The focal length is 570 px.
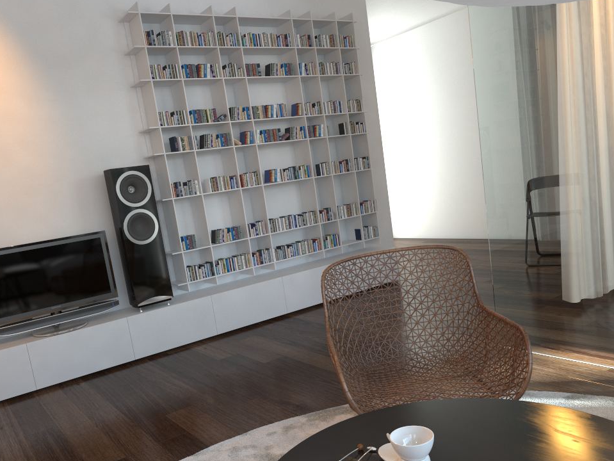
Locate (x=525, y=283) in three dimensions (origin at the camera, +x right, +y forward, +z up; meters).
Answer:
(1.15, 2.98, -0.28)

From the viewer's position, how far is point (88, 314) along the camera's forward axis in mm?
3829

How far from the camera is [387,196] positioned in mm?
5707

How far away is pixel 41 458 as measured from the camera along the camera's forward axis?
2528 mm

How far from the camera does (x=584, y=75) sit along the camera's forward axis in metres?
2.58

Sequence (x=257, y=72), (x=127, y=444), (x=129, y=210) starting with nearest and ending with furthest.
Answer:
(x=127, y=444) < (x=129, y=210) < (x=257, y=72)

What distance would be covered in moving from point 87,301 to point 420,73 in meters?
5.42

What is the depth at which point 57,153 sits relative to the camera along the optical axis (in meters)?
3.92

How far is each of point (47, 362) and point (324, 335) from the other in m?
1.81

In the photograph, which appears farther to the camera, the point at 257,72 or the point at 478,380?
the point at 257,72

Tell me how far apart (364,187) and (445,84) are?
2658mm

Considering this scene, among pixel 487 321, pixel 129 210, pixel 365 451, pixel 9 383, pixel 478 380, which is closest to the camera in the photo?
pixel 365 451

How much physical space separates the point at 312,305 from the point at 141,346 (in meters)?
1.54

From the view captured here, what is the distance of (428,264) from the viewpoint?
8.39 feet

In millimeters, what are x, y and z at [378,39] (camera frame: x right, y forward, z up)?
(986, 8033, 2625)

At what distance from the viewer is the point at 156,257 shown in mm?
3981

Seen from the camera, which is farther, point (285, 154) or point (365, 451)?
point (285, 154)

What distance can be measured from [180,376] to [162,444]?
0.93 metres

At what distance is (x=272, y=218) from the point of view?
4713 mm

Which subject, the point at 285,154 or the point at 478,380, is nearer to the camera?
the point at 478,380

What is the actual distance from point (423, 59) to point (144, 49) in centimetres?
444

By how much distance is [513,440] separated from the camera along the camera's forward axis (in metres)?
1.21

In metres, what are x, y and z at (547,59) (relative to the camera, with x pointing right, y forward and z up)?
(1.12, 2.71, 0.79)
